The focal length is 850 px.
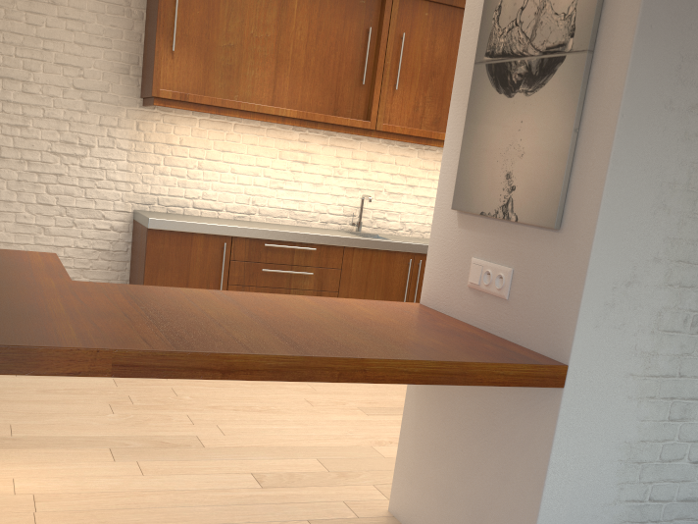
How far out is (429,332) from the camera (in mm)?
2882

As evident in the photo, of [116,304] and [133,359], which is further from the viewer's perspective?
[116,304]

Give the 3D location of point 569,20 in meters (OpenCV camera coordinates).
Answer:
(0.67, -0.73, 2.76)

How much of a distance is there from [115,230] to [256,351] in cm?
445

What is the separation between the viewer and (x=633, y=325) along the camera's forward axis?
8.82 ft

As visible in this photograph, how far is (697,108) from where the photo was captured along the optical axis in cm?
264

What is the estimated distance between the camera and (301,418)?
4.82m

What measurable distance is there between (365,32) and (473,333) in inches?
160

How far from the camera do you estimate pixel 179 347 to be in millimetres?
2175

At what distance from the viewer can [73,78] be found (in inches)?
243

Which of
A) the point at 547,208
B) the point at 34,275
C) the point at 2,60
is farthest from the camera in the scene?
the point at 2,60

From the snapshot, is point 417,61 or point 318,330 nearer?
point 318,330

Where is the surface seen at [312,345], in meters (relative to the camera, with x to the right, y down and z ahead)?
(-0.10, 0.24, 2.41)

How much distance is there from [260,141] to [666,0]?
4500 millimetres

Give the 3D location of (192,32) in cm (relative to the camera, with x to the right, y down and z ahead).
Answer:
(-106, -152, 603)

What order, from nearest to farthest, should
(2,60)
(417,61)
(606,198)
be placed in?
1. (606,198)
2. (2,60)
3. (417,61)

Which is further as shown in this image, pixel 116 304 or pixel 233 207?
pixel 233 207

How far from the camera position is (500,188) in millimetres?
3014

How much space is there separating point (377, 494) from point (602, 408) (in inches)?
55.8

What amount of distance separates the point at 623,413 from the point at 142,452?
2.25 metres

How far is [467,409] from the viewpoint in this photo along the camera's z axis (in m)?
3.12

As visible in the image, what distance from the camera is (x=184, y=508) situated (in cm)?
335

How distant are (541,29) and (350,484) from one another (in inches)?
82.9
